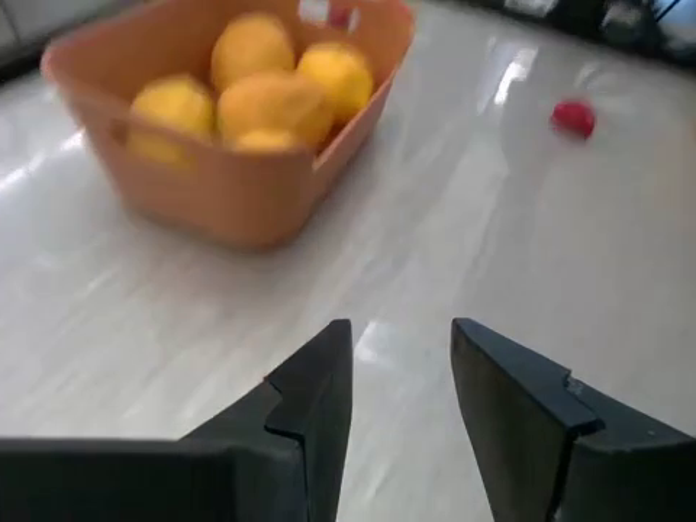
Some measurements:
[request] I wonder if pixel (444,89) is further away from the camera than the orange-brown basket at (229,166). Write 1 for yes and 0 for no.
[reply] 1
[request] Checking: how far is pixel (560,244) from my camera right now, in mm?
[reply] 309
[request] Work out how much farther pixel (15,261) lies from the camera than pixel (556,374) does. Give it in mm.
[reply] 173
